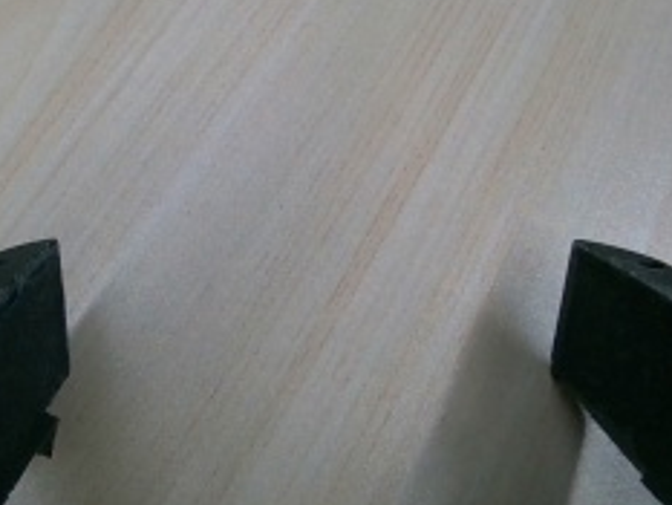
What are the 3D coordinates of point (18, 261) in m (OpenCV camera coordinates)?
(-0.041, 0.001, 0.077)

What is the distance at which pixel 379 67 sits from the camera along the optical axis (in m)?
0.131

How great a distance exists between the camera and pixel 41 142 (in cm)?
11.6

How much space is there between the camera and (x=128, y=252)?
0.360 feet

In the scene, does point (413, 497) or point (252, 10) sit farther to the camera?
point (252, 10)

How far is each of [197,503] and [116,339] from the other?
0.030 meters

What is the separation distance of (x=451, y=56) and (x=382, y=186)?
0.035 metres

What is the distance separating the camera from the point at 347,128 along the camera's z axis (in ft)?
0.409

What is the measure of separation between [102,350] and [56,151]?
0.041m

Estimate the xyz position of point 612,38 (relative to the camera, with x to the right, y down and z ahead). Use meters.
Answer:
(0.059, -0.046, 0.141)

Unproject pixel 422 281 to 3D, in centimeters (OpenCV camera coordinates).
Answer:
(1.5, 0.5, 11.4)

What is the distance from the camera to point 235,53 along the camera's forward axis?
129 millimetres

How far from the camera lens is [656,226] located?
0.124 metres

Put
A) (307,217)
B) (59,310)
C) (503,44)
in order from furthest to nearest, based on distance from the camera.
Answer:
(503,44)
(307,217)
(59,310)

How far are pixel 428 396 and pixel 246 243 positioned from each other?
4.1 centimetres

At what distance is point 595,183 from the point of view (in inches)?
4.97

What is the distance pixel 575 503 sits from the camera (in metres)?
0.103

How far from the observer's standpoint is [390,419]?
10.5cm

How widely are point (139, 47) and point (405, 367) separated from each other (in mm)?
84

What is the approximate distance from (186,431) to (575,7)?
12.1cm

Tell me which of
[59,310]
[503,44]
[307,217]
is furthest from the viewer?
[503,44]

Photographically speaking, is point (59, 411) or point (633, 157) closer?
point (59, 411)
